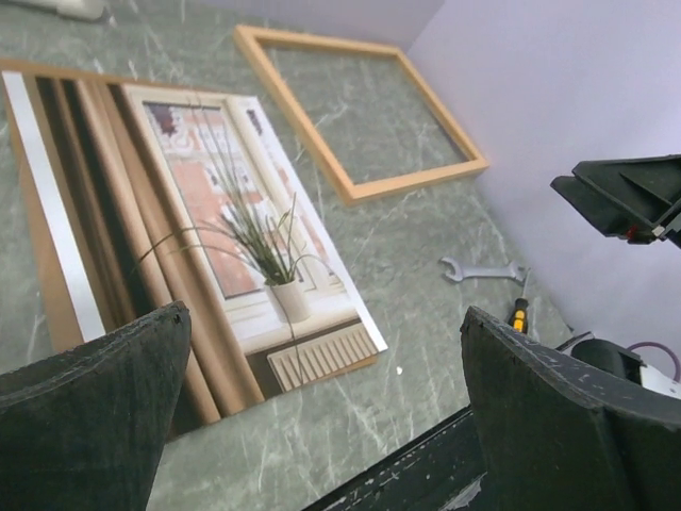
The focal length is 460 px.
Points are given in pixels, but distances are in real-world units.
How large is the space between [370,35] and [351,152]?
0.38m

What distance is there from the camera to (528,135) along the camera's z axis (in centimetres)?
87.0

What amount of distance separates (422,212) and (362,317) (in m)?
0.27

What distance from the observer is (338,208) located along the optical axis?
633 mm

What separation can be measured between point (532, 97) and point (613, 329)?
0.45 metres

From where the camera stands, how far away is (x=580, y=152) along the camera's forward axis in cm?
80.3

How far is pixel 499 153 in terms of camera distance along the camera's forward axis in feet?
3.01

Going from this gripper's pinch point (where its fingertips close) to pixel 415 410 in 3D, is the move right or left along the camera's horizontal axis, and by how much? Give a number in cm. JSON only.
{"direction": "right", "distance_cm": 9.0}

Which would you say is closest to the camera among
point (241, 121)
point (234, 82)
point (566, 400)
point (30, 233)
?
point (566, 400)

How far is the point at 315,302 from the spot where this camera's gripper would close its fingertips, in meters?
0.37

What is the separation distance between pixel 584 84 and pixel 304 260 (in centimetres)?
60.1

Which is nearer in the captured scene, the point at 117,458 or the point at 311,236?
the point at 117,458

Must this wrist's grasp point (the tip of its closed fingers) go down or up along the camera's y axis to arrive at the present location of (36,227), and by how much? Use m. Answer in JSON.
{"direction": "up", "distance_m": 0.043}

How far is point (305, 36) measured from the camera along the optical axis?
807mm

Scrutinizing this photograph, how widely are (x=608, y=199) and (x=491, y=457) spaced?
0.35 meters

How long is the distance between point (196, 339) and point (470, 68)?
31.48 inches

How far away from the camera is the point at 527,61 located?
33.49 inches

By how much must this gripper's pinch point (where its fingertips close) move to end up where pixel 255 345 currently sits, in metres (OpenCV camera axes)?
(-0.077, 0.069, 0.296)

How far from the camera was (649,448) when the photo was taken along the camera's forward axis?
0.185 feet

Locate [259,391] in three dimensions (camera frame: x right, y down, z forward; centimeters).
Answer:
(-7.5, 12.5, 42.1)

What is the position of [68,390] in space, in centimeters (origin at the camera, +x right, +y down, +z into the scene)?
(-5.0, 2.5, 8.3)

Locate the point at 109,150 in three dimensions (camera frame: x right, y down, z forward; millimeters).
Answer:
(-239, -108, 474)

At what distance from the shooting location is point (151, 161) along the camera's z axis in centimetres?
49.7

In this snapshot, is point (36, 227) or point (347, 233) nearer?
point (36, 227)

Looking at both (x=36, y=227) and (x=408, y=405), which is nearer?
(x=36, y=227)

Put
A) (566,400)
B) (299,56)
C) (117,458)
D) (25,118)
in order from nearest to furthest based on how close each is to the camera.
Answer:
(566,400) → (117,458) → (25,118) → (299,56)

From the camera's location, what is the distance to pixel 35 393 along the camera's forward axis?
76 mm
